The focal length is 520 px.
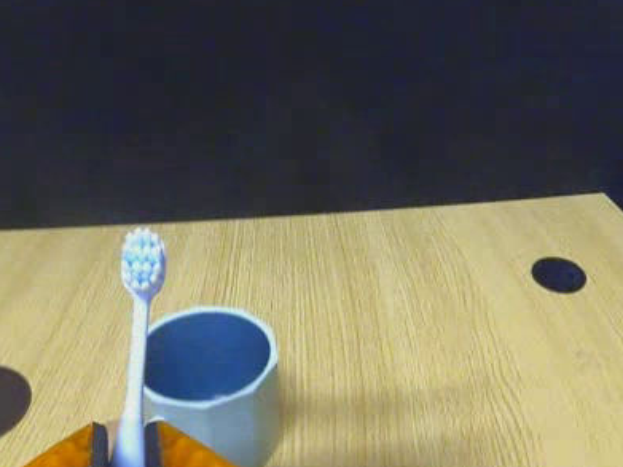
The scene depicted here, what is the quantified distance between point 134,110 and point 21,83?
12.0 cm

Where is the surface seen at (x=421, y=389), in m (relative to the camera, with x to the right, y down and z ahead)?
(0.086, 0.122, 0.348)

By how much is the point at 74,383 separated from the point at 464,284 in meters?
0.34

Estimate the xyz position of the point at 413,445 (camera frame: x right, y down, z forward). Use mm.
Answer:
(77, 149, 303)

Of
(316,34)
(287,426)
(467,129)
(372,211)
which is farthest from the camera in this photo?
(372,211)

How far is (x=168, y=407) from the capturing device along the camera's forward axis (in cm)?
23.0

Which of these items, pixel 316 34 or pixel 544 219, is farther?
pixel 544 219

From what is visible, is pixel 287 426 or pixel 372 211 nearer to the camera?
pixel 287 426

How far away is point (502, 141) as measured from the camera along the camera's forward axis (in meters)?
0.50

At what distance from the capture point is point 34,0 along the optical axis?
35.9 centimetres

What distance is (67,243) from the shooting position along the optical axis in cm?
54.6

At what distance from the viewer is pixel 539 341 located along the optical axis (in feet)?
1.25

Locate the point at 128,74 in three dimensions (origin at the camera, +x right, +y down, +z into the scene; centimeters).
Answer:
(-15.9, -16.6, 42.6)

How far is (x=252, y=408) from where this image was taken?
0.810ft

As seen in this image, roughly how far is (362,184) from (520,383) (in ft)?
0.93

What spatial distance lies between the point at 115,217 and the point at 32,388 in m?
0.28

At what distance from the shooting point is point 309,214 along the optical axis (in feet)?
1.87

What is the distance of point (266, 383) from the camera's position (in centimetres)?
25.0

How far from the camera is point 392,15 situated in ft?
1.31

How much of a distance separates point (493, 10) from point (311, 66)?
0.18 meters

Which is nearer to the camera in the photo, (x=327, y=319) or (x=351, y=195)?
(x=327, y=319)

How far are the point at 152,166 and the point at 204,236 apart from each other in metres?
0.10

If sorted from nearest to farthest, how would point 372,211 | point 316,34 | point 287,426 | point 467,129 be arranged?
point 287,426, point 316,34, point 467,129, point 372,211
